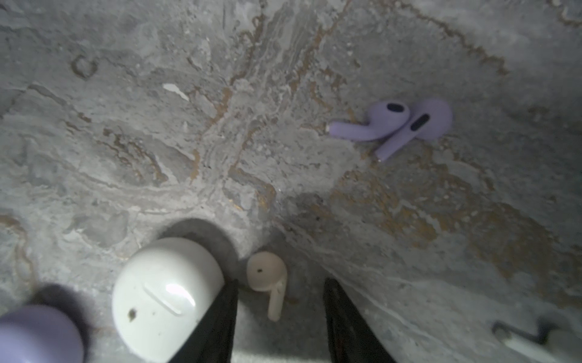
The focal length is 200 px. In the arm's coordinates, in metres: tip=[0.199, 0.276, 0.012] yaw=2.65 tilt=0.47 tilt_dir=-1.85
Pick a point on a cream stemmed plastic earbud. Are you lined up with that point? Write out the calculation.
Cream stemmed plastic earbud: pixel (265, 266)
Where the gripper would land: (278, 291)
Offset right in the picture ≈ -0.006 m
Offset up in the picture ≈ 0.011 m
Picture right, in the arm's axes = (cos(yaw), sin(yaw)) = (cos(2.65), sin(2.65)) = (-0.882, 0.472)
Picture up, in the arm's axes = (-sin(yaw), cos(yaw)) = (-0.472, -0.882)
Move = offset right × picture right + offset up × picture up = -0.006 × (-0.882, 0.472) + 0.011 × (-0.472, -0.882) = (0.000, -0.013) m
New position = tip + move = (0.199, 0.276) + (0.000, -0.013) = (0.199, 0.263) m
Distance to move = √(0.000² + (-0.013)²) = 0.013 m
Lined up (within 0.02 m)? 0.013 < 0.02, so yes
